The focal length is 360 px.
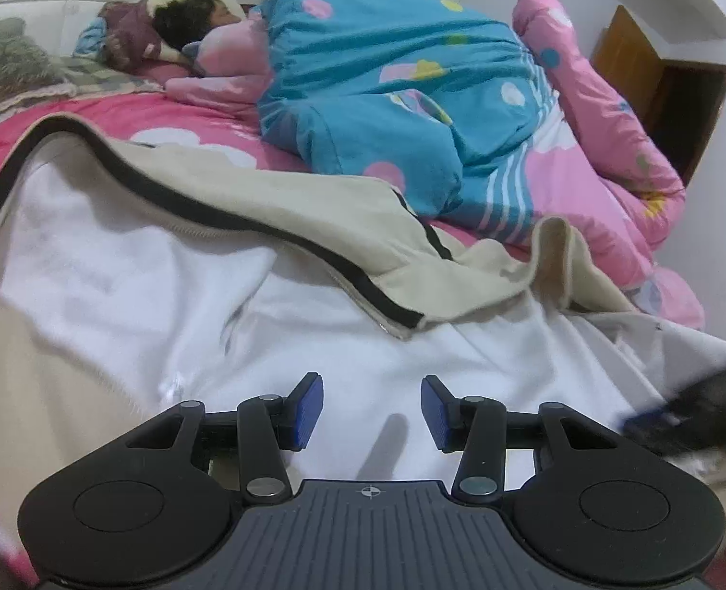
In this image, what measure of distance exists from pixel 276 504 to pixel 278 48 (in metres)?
0.665

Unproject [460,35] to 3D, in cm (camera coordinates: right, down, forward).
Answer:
(19.7, -53.7, 58.5)

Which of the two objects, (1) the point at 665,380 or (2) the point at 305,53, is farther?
(2) the point at 305,53

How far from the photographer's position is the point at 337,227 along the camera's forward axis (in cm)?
27.6

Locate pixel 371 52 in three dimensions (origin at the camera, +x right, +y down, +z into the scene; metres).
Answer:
(0.013, -0.445, 0.554)

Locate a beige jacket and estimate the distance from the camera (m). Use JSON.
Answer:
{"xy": [322, 207], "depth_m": 0.291}

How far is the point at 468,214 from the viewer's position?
0.494m

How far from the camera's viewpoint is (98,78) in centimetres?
51.9

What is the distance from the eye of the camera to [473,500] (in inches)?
2.40

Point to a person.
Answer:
(188, 11)

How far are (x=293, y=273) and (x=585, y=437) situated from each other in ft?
0.729

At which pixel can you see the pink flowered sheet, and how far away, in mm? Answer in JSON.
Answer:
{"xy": [130, 116], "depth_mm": 439}

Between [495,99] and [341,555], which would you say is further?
[495,99]

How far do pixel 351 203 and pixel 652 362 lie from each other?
14.69 inches

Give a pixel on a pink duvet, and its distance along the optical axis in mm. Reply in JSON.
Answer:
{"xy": [600, 126], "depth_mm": 649}

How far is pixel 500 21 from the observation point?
63.6 centimetres

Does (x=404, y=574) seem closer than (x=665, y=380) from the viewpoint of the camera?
Yes

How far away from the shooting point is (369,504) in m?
0.061

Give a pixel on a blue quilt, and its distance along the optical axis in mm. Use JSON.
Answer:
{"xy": [395, 93], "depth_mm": 468}

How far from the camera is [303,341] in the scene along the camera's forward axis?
0.724 feet

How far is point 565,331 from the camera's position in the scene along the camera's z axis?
342 mm

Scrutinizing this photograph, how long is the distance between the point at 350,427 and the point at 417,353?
3.40 inches

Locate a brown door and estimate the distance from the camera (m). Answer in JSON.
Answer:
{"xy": [628, 62], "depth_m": 1.604}
